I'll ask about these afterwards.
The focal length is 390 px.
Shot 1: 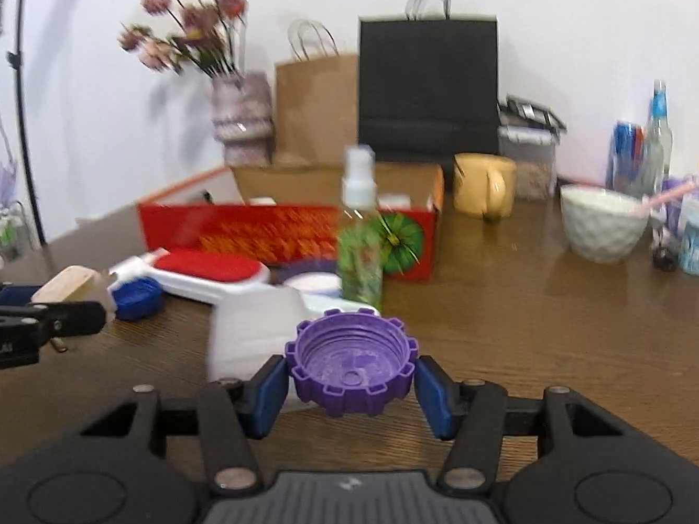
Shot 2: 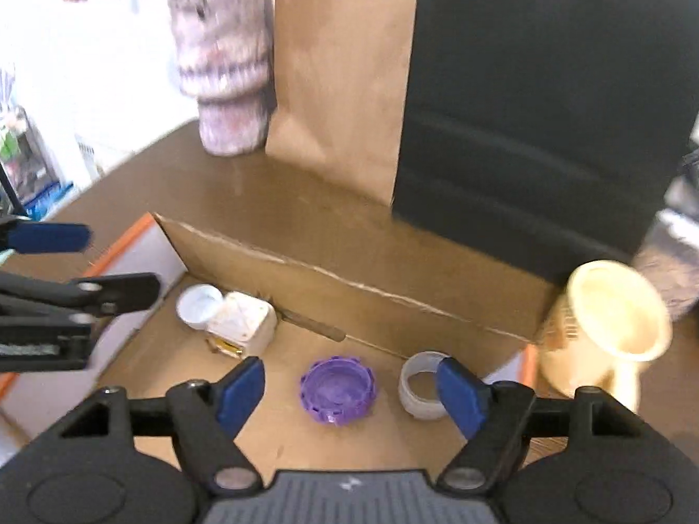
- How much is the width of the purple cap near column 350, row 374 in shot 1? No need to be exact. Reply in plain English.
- Width-wise, the purple cap near column 350, row 374 in shot 1 comes in at 47 millimetres.
